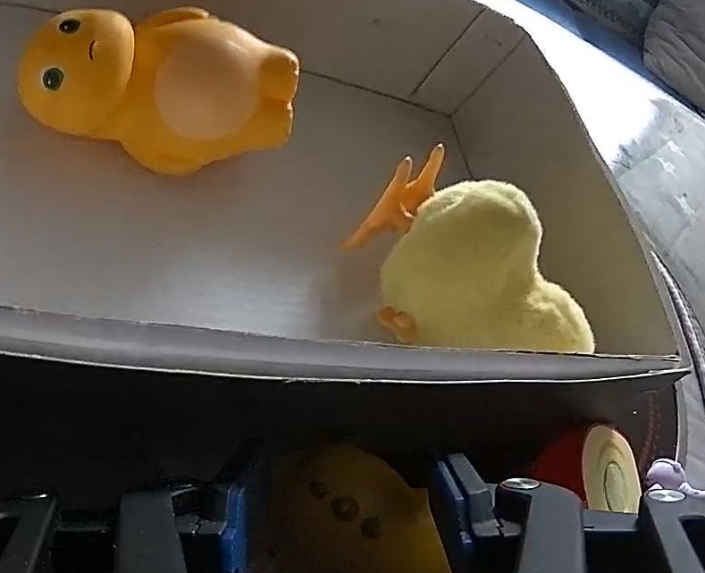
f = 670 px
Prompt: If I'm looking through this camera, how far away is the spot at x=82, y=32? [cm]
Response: Roughly 17.9 cm

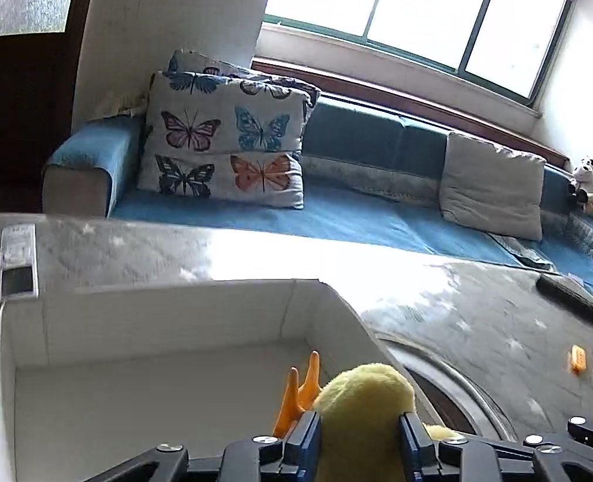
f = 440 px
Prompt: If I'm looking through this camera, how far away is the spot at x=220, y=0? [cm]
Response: Roughly 167.6 cm

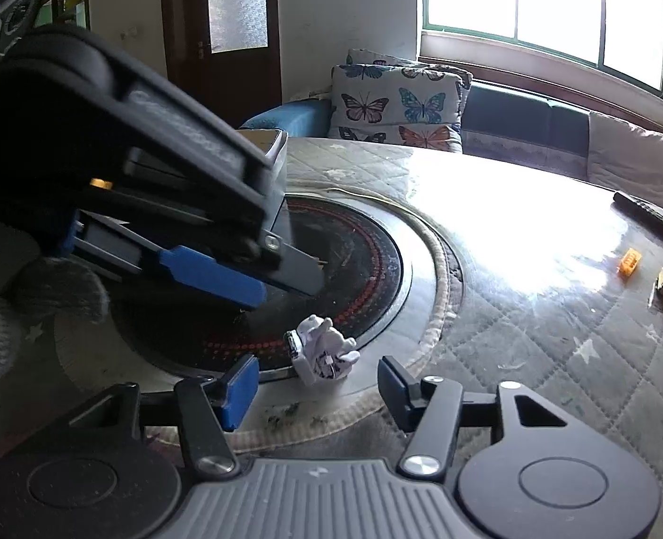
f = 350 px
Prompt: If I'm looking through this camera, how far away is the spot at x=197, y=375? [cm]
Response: Roughly 17.8 cm

